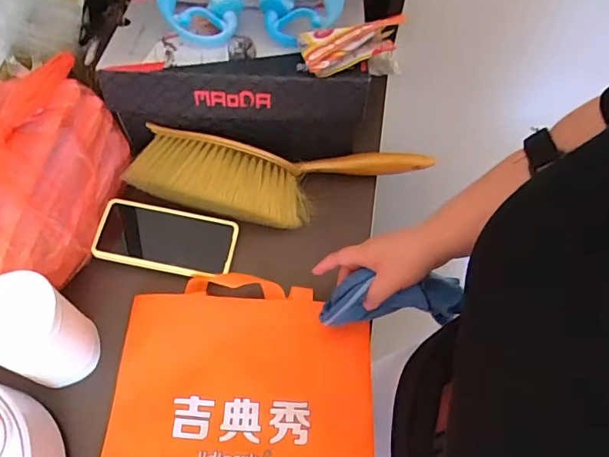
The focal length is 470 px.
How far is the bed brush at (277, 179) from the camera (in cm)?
60.0
